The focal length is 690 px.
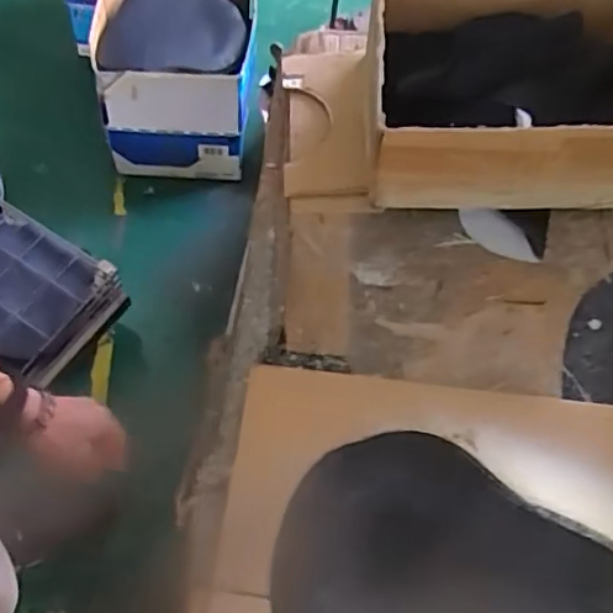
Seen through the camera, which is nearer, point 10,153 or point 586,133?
point 586,133

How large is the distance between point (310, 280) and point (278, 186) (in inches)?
6.49

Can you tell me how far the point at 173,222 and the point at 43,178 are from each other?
1.370 ft

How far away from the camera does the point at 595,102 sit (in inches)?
33.98

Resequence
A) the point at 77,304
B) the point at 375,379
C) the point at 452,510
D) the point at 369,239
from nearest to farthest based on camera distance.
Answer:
the point at 452,510 → the point at 375,379 → the point at 369,239 → the point at 77,304

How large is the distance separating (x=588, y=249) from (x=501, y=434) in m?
0.266

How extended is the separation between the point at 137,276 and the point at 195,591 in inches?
45.89

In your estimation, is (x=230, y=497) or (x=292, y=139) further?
(x=292, y=139)

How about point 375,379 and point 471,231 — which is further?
point 471,231

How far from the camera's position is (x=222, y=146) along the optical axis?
5.890 ft

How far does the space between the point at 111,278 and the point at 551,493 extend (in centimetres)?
105.1

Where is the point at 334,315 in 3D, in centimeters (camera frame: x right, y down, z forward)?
(3.2, 1.0, 80.9)

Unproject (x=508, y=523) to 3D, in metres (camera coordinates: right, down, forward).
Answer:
(0.198, 0.214, 0.682)

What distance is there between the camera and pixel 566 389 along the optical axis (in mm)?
776

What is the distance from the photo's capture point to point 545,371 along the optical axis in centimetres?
78.4

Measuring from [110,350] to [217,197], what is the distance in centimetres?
51.1

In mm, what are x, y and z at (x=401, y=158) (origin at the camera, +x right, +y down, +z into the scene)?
(103, -162, 769)

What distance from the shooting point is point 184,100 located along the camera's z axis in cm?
164.7

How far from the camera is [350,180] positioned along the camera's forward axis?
34.41 inches

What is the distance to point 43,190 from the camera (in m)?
1.888

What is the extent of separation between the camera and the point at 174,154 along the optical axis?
182.4 cm

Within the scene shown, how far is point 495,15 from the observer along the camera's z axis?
944 mm

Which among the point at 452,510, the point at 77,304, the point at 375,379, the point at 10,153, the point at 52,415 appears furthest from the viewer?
the point at 10,153
